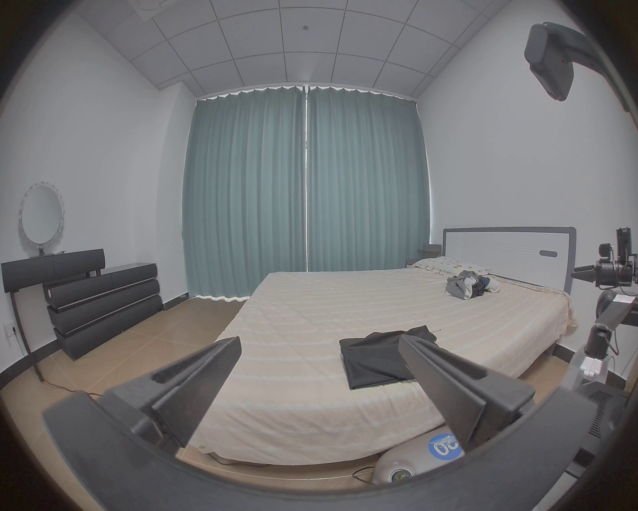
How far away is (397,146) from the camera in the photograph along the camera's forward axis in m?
1.960

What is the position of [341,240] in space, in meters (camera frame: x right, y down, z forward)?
(0.280, -0.183, 2.066)

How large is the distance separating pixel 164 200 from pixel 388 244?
2.787 m

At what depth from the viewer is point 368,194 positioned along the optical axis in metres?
2.016

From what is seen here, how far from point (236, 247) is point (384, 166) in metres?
2.137

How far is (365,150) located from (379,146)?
21.7 cm

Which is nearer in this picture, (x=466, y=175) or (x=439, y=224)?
(x=466, y=175)

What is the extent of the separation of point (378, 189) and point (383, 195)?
0.095m

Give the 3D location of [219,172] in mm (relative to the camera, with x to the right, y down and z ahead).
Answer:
(-1243, -1038, 1859)

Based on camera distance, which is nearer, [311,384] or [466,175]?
[311,384]

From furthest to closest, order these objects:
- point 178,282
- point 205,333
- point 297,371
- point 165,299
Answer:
point 178,282
point 165,299
point 205,333
point 297,371

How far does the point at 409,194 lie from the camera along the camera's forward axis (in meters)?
2.050

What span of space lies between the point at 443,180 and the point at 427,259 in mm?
1043

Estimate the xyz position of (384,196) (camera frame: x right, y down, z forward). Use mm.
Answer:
(834, -745, 2030)

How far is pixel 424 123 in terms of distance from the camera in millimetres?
1844

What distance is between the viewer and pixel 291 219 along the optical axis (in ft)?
6.569

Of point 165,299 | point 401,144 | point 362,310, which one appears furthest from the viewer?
point 401,144

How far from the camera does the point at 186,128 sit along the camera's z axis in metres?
1.660

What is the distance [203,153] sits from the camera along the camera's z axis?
1.804 m

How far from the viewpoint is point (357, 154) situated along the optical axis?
1949 mm

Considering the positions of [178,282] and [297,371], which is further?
[178,282]

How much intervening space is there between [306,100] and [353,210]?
1.636 meters

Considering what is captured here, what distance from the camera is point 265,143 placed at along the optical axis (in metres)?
1.862
